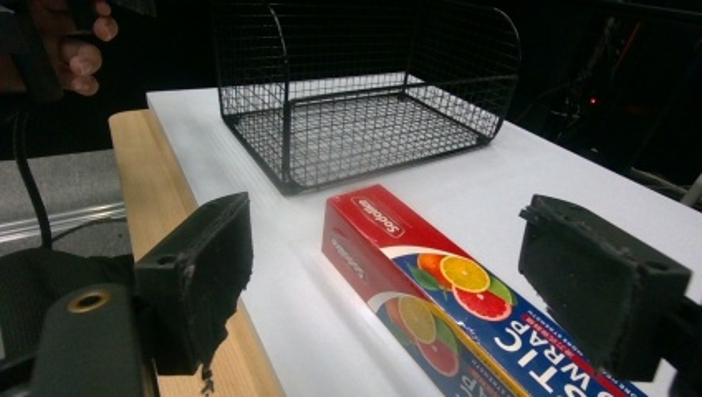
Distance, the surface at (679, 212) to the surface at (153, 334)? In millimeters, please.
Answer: 541 millimetres
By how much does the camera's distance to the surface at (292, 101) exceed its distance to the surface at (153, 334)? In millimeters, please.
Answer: 248 millimetres
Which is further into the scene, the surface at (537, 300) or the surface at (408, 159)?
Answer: the surface at (408, 159)
